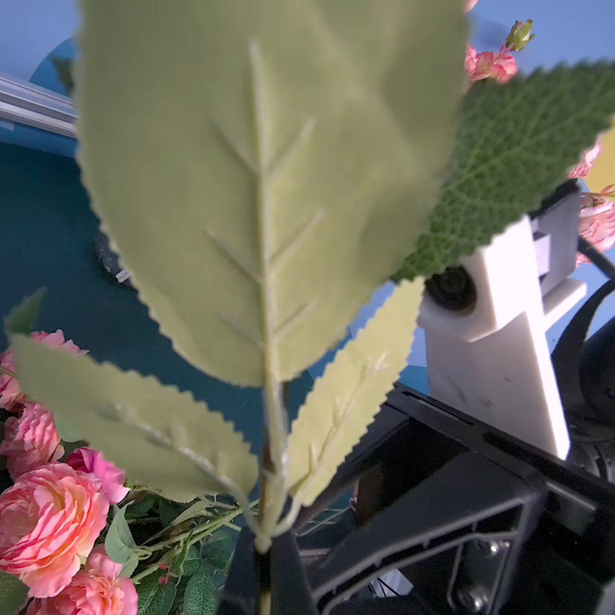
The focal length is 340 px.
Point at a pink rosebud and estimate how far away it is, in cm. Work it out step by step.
Location: (48, 515)
Edges: (3, 492), (88, 555)
Size in the image = √((88 - 3)² + (555 - 492)²) = 106 px
True size ≈ 6.5 cm
Distance = focal length × true size / size in the image = 340 × 6.5 / 106 = 20.8 cm
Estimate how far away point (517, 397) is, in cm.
12.5
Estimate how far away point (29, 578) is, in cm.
19.4
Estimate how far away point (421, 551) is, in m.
0.109
